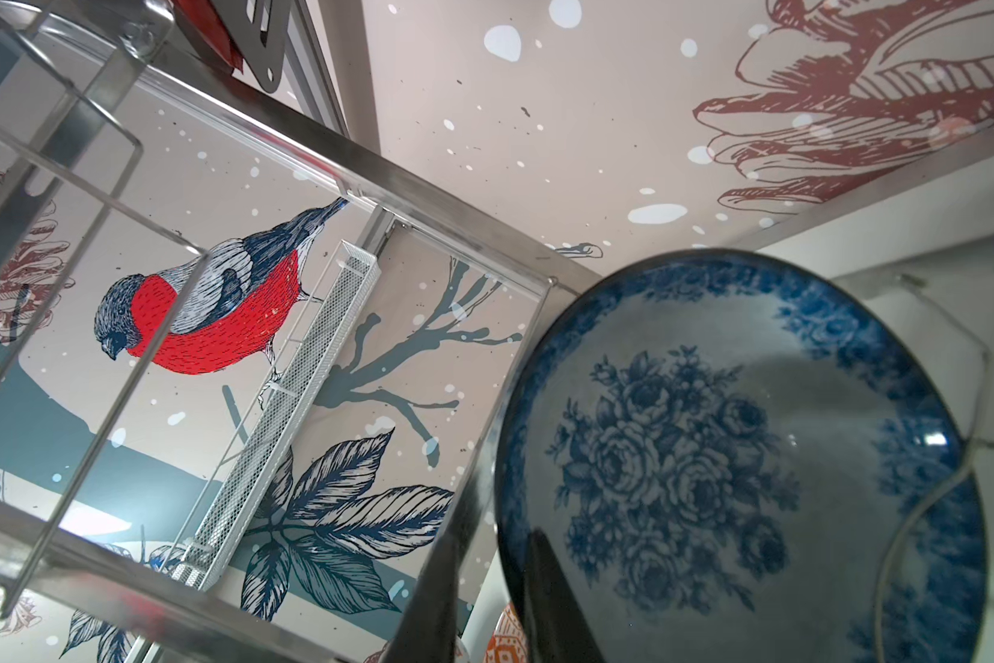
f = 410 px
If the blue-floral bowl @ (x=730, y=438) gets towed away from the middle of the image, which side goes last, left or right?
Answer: left
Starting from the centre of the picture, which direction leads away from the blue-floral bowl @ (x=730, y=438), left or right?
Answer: left
